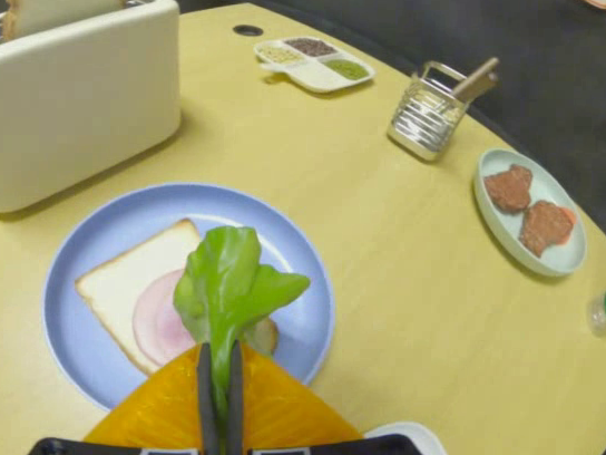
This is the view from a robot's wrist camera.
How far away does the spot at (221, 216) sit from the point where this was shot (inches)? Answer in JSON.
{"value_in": 11.5}
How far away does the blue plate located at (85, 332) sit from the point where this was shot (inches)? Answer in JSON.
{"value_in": 8.2}
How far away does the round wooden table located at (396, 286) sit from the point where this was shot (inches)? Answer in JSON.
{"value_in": 12.4}
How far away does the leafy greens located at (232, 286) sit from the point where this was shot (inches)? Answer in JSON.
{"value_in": 5.8}
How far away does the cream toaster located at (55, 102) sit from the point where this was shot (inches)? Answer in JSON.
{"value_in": 7.9}
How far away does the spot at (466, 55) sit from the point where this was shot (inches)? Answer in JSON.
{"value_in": 23.0}
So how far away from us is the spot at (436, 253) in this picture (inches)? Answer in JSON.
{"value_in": 13.8}
